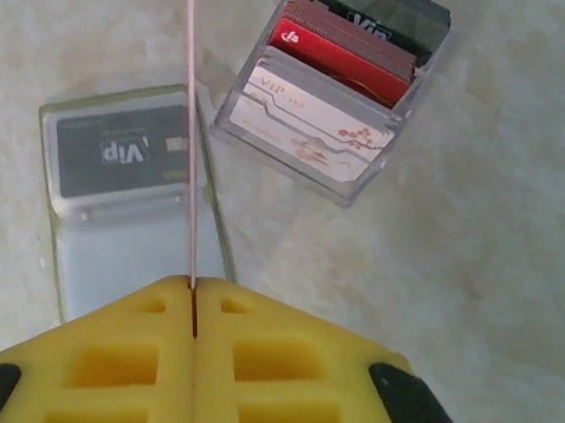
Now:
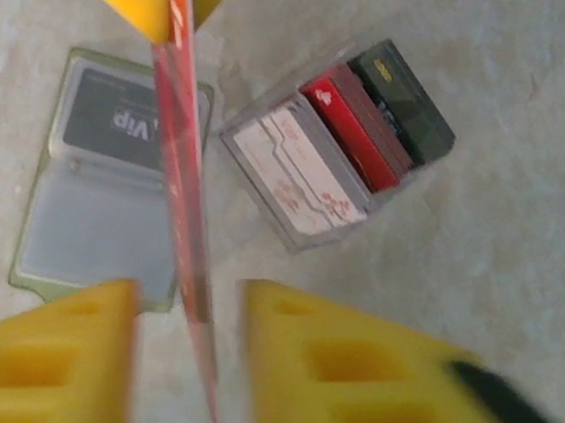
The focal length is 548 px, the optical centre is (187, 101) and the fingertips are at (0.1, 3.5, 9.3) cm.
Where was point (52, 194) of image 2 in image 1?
[74, 251]
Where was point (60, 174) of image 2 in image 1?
[74, 229]
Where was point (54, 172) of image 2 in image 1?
[68, 230]
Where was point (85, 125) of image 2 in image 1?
[78, 173]
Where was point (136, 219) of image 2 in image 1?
[167, 240]
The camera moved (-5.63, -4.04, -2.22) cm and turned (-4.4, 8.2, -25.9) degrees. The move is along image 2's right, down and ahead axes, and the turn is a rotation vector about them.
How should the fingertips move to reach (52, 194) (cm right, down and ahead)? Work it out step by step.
Same point in image 1: (74, 251)
Lens distortion: small
Without the rotation = (74, 251) rotated by (4.4, -8.2, 25.9) degrees = (-54, 130)
Shift in x = -54 - 52 = -106 px
Pixels from centre = -54 - 187 = -241 px
Depth = (focal length * move right - pixels from centre * move ahead) / shift = (548 * (-5.63) - (-241) * (-2.22)) / (-106) = (-3085.24 - 535.02) / (-106) = -3620.26 / (-106) = 34.2 cm
Right of the camera = (x - centre x) * depth / focal length = (52 - 187) * 34.2 / 548 = -8.4 cm
Down from the camera = (y - centre y) * depth / focal length = (194 - 101) * 34.2 / 548 = 5.8 cm
Offset = (right, down, depth) - fingertips = (-8.4, 5.8, 34.2) - (0.1, 3.5, 9.3) = (-8.5, 2.3, 24.9) cm
Between the fingers? no
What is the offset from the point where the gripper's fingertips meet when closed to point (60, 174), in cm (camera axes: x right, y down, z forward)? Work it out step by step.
Same point in image 1: (74, 229)
Lens distortion: small
Without the rotation = (74, 229) rotated by (4.4, -8.2, 25.9) degrees = (-44, 110)
Shift in x = -44 - 60 = -104 px
Pixels from centre = -44 - 187 = -231 px
Depth = (focal length * move right - pixels from centre * move ahead) / shift = (548 * (-5.63) - (-231) * (-2.22)) / (-104) = (-3085.24 - 512.82) / (-104) = -3598.06 / (-104) = 34.6 cm
Right of the camera = (x - centre x) * depth / focal length = (60 - 187) * 34.6 / 548 = -8.0 cm
Down from the camera = (y - centre y) * depth / focal length = (174 - 101) * 34.6 / 548 = 4.6 cm
Offset = (right, down, depth) - fingertips = (-8.0, 4.6, 34.6) - (0.1, 3.5, 9.3) = (-8.1, 1.1, 25.3) cm
Between the fingers? no
